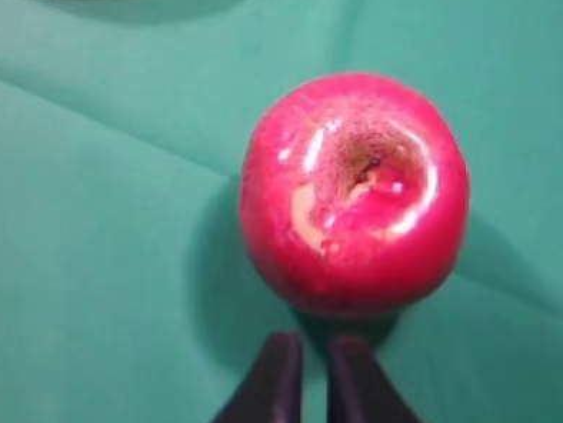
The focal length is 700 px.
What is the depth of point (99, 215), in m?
0.269
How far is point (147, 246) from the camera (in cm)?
26.7
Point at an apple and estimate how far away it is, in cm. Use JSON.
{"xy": [355, 192], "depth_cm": 21.0}
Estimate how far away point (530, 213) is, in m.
0.275
